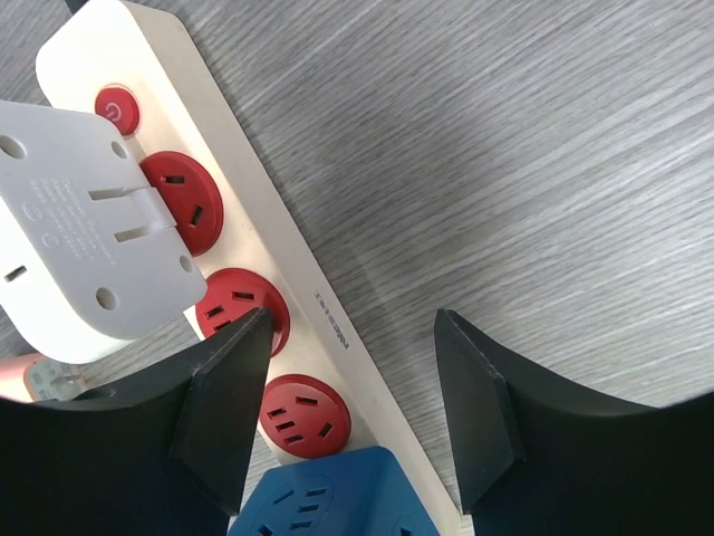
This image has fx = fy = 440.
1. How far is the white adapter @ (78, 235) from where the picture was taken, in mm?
103 mm
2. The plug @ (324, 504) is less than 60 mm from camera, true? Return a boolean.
false
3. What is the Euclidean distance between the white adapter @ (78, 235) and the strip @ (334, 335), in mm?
89 mm
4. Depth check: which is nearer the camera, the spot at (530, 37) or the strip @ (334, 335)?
the spot at (530, 37)
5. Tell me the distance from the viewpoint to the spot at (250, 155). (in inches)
6.3 in
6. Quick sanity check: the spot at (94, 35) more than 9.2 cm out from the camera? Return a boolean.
true
